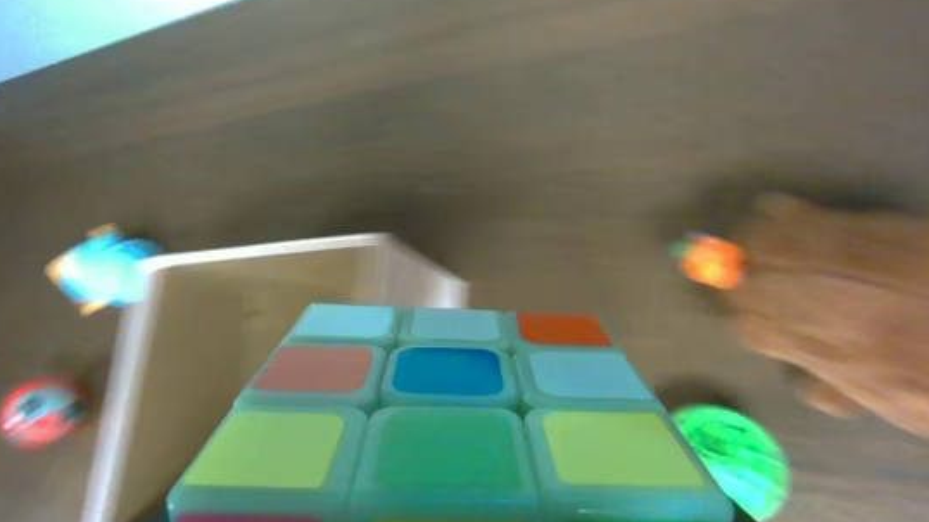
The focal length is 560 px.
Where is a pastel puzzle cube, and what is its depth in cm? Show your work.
Location: (446, 505)
Opposite edges: (354, 487), (534, 487)
Apparent span = 534 - 354 = 180 px
Actual span ≈ 1.9 cm
Distance = focal length * actual span / apparent span = 560 * 1.9 / 180 = 5.9 cm
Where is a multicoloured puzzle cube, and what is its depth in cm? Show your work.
Location: (515, 465)
Opposite edges: (213, 436), (679, 436)
Apparent span = 679 - 213 = 466 px
Actual span ≈ 5.7 cm
Distance = focal length * actual span / apparent span = 560 * 5.7 / 466 = 6.8 cm
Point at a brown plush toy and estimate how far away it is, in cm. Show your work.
Location: (857, 301)
Opposite edges: (847, 415), (880, 214)
Apparent span = sqrt((880 - 847)^2 + (415 - 214)^2) = 204 px
Actual span ≈ 10.4 cm
Distance = focal length * actual span / apparent span = 560 * 10.4 / 204 = 28.5 cm
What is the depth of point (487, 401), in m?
0.07
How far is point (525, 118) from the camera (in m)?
0.40
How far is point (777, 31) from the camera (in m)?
0.34
